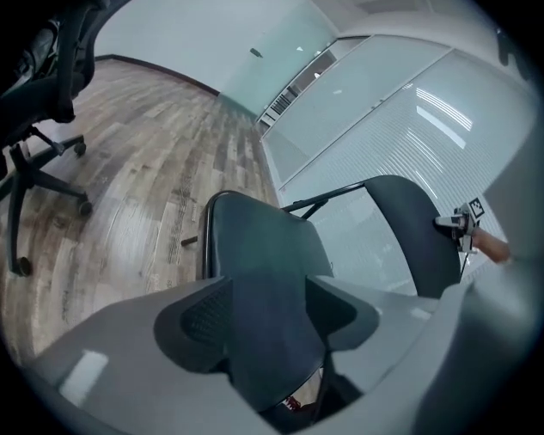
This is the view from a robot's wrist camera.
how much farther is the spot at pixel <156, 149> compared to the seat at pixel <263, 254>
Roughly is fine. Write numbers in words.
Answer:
three hundred fifty-six millimetres
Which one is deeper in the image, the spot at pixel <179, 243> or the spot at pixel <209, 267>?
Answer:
the spot at pixel <179, 243>
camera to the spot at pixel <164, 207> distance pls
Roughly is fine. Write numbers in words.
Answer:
four hundred fifty-nine millimetres
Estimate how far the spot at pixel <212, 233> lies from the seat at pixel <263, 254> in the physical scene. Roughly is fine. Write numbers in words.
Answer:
seventy-three millimetres
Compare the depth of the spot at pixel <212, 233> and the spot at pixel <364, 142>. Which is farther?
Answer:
the spot at pixel <364, 142>
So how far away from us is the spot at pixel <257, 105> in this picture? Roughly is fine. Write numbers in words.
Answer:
one thousand eight hundred twenty-nine millimetres
